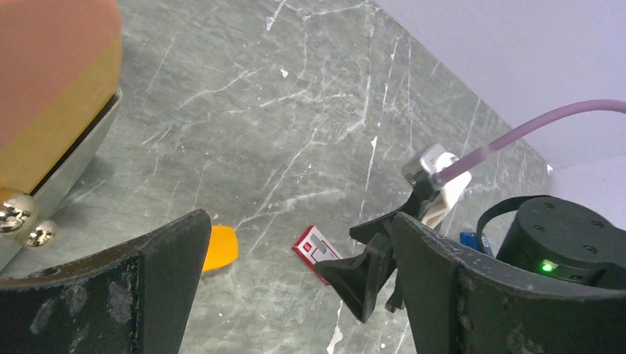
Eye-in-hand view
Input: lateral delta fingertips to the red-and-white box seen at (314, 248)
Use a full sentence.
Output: The side offset from the fingertips to the red-and-white box works out to 0.8 cm to the right.
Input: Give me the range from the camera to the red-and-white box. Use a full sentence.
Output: The red-and-white box is at a depth of 40.3 cm.
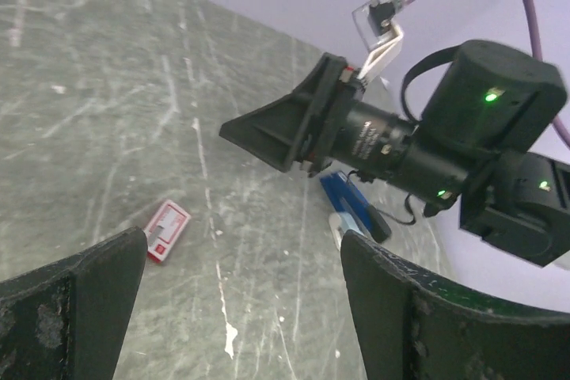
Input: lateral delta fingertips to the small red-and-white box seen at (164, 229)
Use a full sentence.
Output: The side offset from the fingertips to the small red-and-white box works out to 10.1 cm to the left.
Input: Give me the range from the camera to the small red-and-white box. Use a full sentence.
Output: The small red-and-white box is at a depth of 39.4 cm.
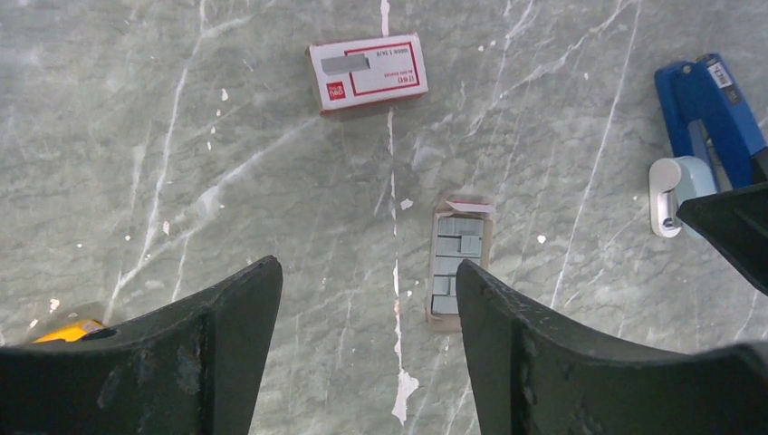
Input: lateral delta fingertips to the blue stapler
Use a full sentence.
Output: The side offset from the fingertips to the blue stapler works out to 27.2 cm to the right.
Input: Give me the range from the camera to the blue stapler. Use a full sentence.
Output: The blue stapler is at a depth of 30.8 cm.
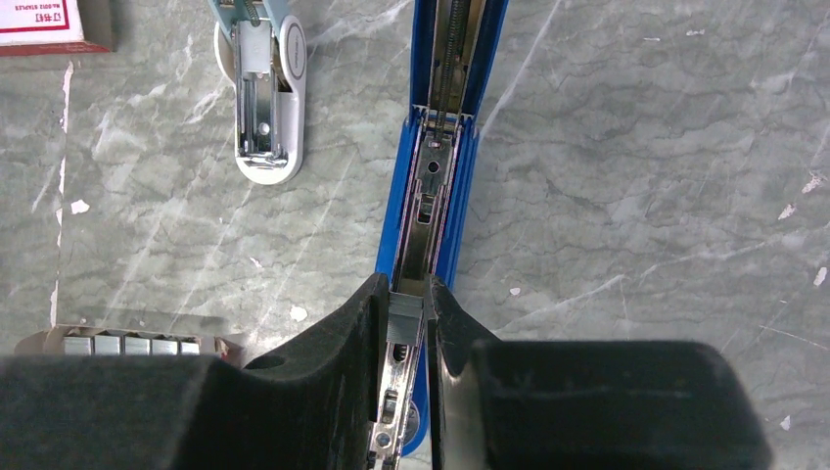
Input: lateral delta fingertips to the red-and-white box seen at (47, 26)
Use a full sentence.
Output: The side offset from the fingertips to the red-and-white box works out to 14.5 cm to the left.
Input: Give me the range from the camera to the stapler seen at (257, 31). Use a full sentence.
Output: The stapler seen at (257, 31) is at a depth of 16.0 cm.
